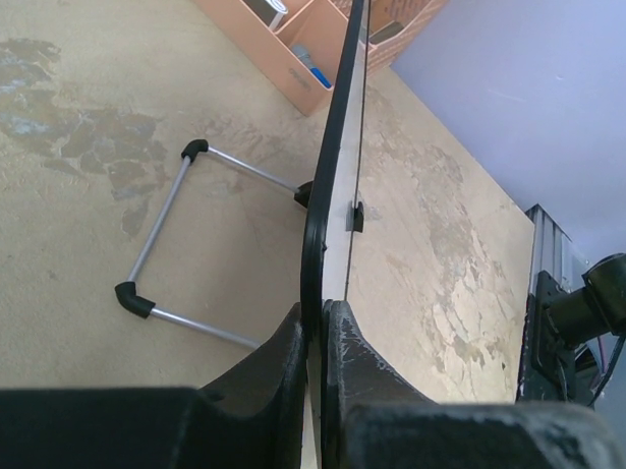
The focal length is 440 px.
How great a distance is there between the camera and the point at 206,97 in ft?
1.363

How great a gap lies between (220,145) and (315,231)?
30.0 cm

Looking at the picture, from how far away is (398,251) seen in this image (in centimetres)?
46.2

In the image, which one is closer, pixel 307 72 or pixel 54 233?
pixel 54 233

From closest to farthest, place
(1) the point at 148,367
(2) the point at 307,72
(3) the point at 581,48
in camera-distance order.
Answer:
(1) the point at 148,367 → (2) the point at 307,72 → (3) the point at 581,48

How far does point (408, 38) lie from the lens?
2.153 ft

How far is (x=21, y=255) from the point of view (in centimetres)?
25.3

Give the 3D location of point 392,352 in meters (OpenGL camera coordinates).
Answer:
(0.070, -0.103, -0.376)

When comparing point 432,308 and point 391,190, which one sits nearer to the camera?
point 432,308

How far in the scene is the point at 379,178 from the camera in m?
0.519

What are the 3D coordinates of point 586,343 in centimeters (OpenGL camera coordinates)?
(38.2, -15.2, -57.6)

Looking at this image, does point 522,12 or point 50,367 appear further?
point 522,12

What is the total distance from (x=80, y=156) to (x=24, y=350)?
5.36 inches

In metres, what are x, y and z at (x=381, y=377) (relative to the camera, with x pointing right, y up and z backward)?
(0.014, -0.028, -0.085)

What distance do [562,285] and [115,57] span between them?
2.163ft

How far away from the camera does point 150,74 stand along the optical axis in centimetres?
38.9

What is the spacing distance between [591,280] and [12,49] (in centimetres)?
59.9

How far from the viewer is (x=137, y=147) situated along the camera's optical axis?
1.114ft

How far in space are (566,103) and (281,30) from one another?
489mm

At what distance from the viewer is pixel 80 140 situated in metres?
0.314

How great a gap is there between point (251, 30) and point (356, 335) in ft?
1.447

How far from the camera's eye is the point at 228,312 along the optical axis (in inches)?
12.09

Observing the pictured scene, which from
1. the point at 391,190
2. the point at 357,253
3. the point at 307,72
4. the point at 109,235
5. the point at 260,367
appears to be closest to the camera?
the point at 260,367
